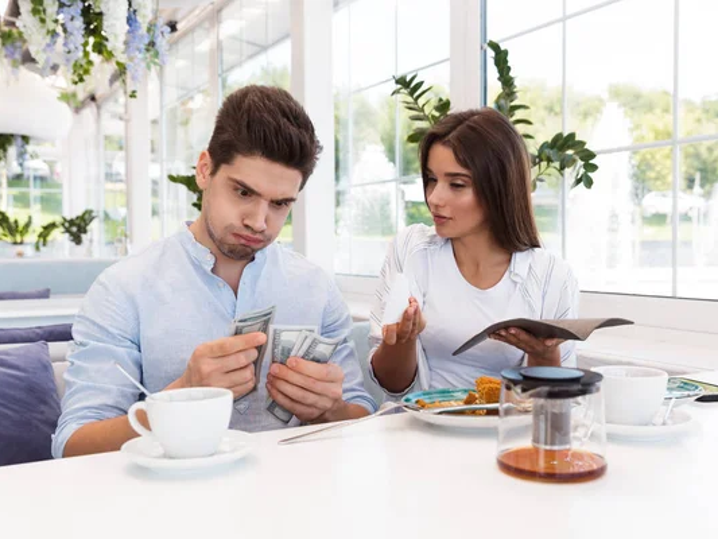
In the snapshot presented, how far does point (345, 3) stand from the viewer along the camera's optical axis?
4.14 metres

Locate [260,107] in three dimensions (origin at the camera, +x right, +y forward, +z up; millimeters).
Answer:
(-212, 1546, 350)

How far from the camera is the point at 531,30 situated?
2758 millimetres

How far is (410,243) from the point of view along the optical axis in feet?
6.72

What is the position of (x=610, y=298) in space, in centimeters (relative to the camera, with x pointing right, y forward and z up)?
(86, 242, -10)

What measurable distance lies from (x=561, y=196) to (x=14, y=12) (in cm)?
313

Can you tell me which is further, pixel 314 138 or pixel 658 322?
pixel 658 322

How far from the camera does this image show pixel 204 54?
6.10 meters

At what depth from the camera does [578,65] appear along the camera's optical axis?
2.56 metres

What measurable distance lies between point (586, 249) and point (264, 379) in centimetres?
145

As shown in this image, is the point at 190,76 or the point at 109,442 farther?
the point at 190,76

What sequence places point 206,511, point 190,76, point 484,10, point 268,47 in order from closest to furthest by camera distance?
1. point 206,511
2. point 484,10
3. point 268,47
4. point 190,76

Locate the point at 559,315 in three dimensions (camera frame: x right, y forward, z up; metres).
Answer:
(0.53, 1.87, -0.12)

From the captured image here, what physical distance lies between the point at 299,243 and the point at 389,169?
69 centimetres

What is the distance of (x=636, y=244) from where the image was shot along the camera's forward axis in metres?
2.37

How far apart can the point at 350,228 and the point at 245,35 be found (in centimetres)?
200

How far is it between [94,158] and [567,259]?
429 inches

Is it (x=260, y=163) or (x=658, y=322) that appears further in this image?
(x=658, y=322)

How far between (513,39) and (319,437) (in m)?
2.22

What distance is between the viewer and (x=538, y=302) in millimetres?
1852

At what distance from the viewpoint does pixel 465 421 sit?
105cm

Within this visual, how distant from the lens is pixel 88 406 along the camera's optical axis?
1.34m

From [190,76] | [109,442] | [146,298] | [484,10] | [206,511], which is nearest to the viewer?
[206,511]
